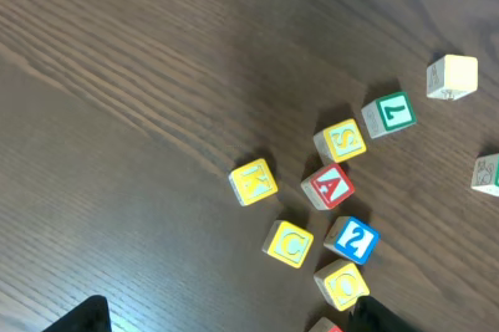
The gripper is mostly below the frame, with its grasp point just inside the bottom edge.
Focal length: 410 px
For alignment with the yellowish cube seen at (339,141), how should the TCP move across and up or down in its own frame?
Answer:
Right 0.094 m and down 0.049 m
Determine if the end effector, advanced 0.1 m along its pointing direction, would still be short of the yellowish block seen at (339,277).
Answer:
Yep
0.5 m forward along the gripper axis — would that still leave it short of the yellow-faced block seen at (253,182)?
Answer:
Nope
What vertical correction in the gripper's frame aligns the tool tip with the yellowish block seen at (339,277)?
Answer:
Down 0.145 m
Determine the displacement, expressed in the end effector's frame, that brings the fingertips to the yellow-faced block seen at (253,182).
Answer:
Right 0.022 m, down 0.076 m and forward 0.223 m
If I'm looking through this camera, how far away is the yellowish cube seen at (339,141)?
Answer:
0.338 m
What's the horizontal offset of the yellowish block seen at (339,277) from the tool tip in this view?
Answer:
Right 0.091 m
